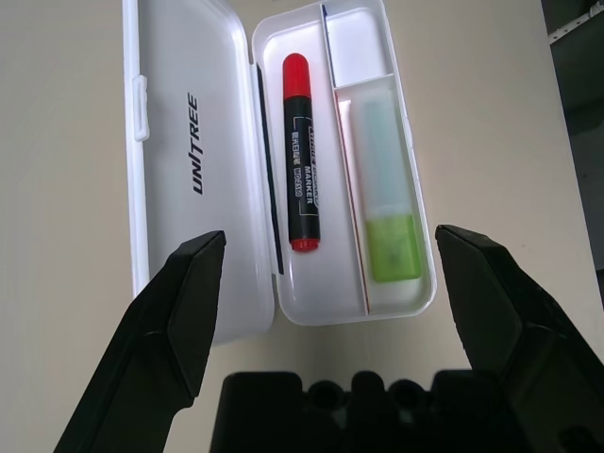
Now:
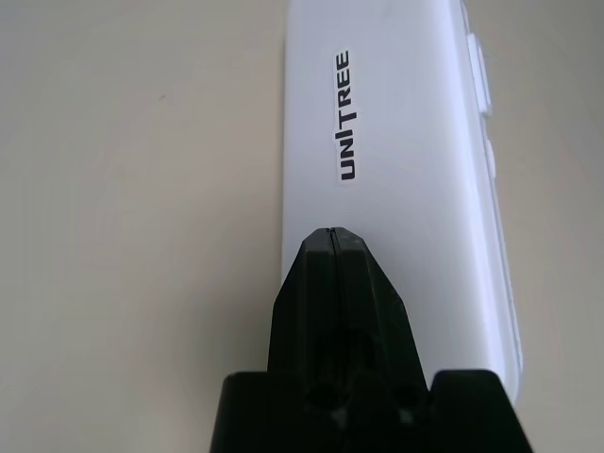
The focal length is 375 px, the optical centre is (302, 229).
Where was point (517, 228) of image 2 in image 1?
[432, 185]
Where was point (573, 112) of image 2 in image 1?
[474, 81]
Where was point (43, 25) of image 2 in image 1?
[42, 65]
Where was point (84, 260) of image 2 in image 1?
[113, 254]
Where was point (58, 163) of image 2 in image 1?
[78, 181]
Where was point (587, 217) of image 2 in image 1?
[485, 168]
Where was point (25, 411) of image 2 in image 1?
[95, 365]
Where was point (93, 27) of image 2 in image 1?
[82, 61]
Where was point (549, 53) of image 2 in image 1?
[455, 30]
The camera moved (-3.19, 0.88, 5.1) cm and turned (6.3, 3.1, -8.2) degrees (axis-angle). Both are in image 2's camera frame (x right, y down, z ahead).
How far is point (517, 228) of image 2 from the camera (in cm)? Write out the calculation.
Match in image 1: (432, 185)
Lens distortion: small
Without the rotation = (432, 185) rotated by (-6.3, -3.1, 8.2) degrees = (411, 244)
Disparity in x = 411 − 517 = -106 px
Pixels from centre = 411 − 302 = 109 px
Depth = (focal length × move right − pixels from centre × move ahead) ÷ disparity = (375 × (-3.19) − 109 × 5.1) ÷ (-106) = (-1196.25 − 555.9) ÷ (-106) = -1752.15 ÷ (-106) = 16.5 cm
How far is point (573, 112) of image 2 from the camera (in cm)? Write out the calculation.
Match in image 1: (474, 81)
Lens distortion: small
Without the rotation = (474, 81) rotated by (-6.3, -3.1, 8.2) degrees = (460, 152)
Disparity in x = 460 − 573 = -113 px
Pixels from centre = 460 − 302 = 158 px
Depth = (focal length × move right − pixels from centre × move ahead) ÷ disparity = (375 × (-3.19) − 158 × 5.1) ÷ (-113) = (-1196.25 − 805.8) ÷ (-113) = -2002.05 ÷ (-113) = 17.7 cm
